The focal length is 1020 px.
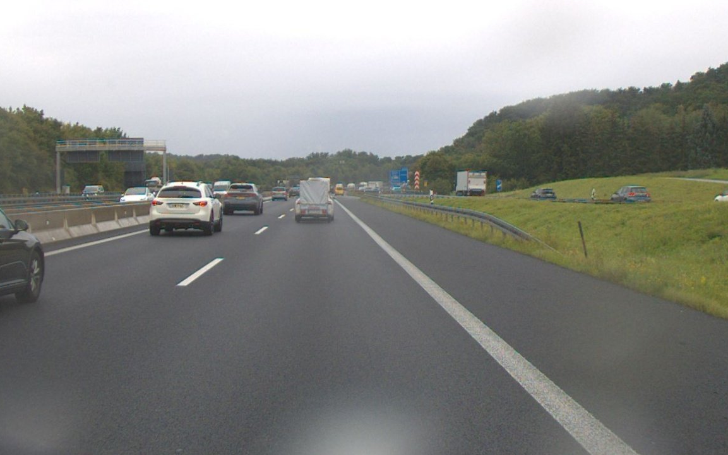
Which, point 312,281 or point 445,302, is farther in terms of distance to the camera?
point 312,281

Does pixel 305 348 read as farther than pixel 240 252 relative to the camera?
No

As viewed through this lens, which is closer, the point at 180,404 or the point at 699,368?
the point at 180,404

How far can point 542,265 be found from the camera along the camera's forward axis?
20594mm

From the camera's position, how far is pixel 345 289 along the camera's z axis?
15.7 meters

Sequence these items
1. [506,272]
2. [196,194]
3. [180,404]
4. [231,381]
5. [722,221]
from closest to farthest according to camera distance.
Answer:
[180,404], [231,381], [506,272], [722,221], [196,194]

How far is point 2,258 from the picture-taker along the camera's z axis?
11.6 m

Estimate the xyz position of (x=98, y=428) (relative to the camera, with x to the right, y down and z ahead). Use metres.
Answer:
(-1.69, 1.22, 6.51)

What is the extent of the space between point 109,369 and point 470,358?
3179 millimetres

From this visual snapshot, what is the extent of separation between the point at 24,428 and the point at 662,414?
4.28 meters

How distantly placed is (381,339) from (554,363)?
2044 millimetres

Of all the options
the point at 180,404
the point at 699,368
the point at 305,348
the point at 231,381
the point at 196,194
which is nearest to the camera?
the point at 180,404

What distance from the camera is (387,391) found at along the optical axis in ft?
25.7

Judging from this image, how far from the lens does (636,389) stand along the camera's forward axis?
26.2 ft

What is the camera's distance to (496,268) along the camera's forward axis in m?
20.0

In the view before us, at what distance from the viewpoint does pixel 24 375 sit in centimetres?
811

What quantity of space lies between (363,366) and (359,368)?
0.09 meters

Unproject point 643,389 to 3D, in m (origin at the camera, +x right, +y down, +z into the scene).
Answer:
(2.16, 1.19, 7.95)

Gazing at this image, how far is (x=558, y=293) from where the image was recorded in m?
15.2

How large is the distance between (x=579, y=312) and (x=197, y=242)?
16954 millimetres

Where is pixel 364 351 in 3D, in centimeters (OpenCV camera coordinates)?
(0, 111, 968)

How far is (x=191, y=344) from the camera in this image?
33.0 feet

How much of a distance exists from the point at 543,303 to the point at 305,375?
6329mm
